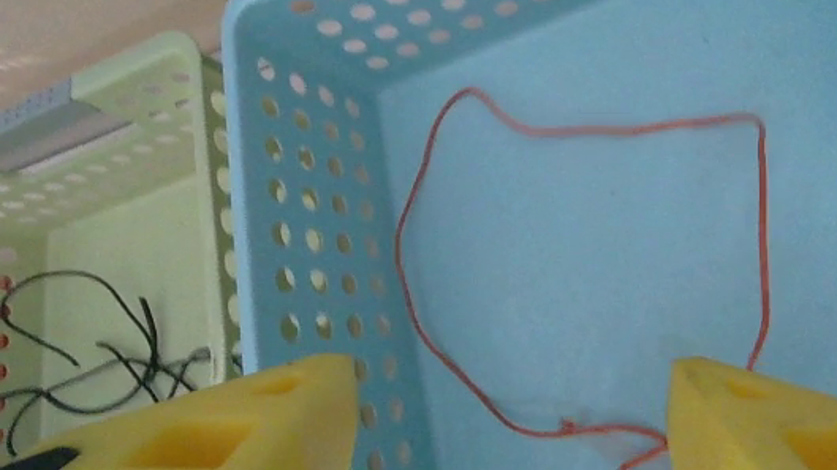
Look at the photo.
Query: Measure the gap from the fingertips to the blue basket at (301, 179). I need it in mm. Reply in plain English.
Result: Measured from the fingertips, the blue basket at (301, 179) is 143 mm away.
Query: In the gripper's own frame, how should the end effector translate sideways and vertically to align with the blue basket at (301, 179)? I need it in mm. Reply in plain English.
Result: The sideways and vertical offset from the gripper's axis to the blue basket at (301, 179) is 72 mm left and 29 mm down.
